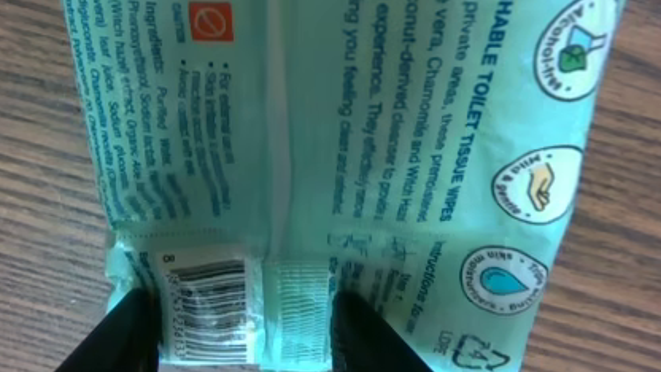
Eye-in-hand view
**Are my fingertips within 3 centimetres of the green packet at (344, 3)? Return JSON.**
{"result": false}

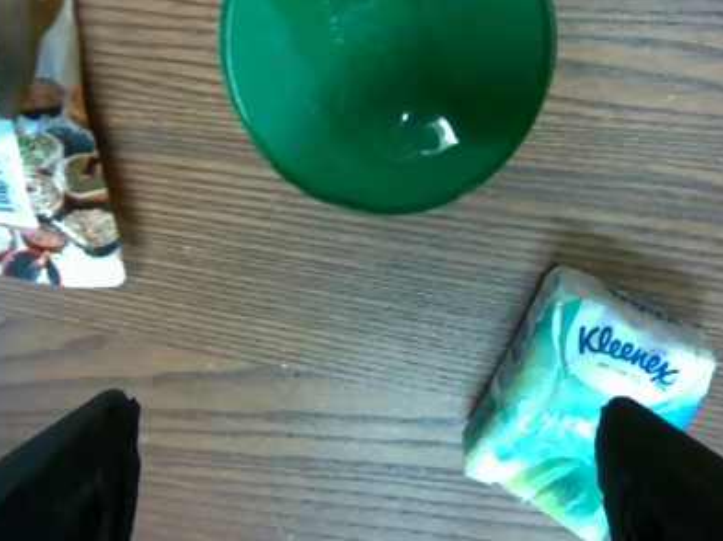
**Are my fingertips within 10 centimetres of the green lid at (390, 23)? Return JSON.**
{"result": true}

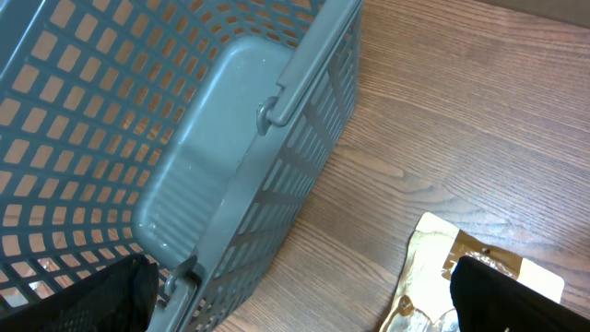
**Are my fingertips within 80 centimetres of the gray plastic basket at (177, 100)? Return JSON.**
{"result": true}

